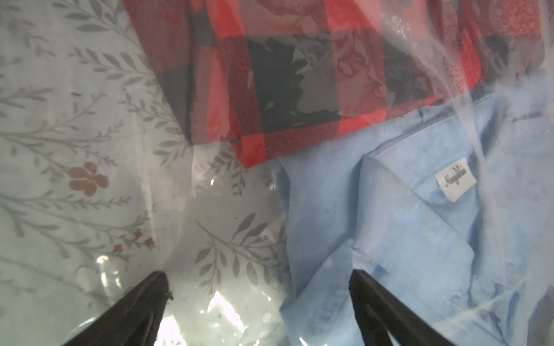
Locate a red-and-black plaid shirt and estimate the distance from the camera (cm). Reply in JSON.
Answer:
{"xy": [299, 89], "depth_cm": 10.4}

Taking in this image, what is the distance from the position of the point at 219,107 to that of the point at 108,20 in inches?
2.32

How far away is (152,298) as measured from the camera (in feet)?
0.26

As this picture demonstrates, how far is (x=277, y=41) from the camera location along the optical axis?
0.10 metres

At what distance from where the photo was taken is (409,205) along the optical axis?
11.6 centimetres

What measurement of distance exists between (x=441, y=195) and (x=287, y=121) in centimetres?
11.5

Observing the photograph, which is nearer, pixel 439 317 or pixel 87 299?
pixel 87 299

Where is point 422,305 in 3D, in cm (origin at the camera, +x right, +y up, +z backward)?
(10.2, -8.0, -12.3)

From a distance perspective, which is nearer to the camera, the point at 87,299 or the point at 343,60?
the point at 87,299

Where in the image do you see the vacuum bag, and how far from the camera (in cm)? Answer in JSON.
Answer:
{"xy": [239, 308], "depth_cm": 10.5}

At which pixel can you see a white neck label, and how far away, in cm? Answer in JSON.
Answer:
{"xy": [455, 182], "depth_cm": 13.2}

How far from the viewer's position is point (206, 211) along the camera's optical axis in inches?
3.92

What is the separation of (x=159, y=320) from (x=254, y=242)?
0.173 feet

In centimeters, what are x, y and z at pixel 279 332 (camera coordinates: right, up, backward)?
(1.0, -8.8, -11.3)

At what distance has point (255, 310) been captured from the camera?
108mm

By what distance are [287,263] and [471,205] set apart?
5.40 inches

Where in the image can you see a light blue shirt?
(404, 239)

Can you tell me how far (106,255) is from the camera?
0.288 ft

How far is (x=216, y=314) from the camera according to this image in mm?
101

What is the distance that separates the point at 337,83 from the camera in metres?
0.11

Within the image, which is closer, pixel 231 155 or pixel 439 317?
pixel 231 155
